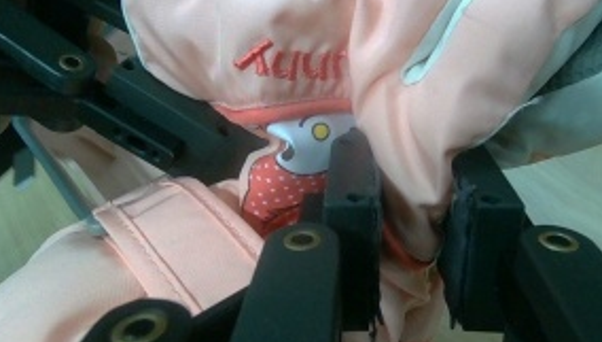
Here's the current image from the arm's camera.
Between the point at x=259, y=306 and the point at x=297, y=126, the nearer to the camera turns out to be the point at x=259, y=306.
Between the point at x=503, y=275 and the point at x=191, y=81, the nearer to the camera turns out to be the point at x=503, y=275.
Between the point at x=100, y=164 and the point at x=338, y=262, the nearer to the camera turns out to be the point at x=338, y=262.
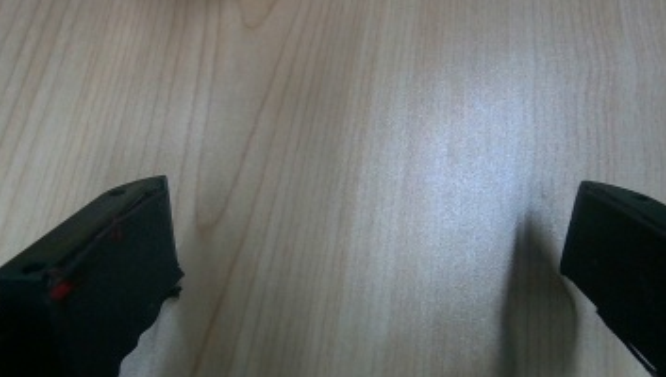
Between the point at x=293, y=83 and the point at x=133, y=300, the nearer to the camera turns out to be the point at x=133, y=300.
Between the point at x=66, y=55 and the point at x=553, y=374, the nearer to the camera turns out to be the point at x=553, y=374.
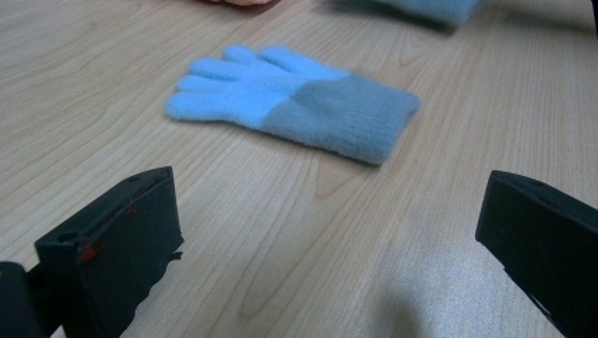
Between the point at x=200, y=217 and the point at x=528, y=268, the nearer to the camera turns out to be the point at x=528, y=268.
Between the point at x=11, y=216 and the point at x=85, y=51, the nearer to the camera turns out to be the point at x=11, y=216.
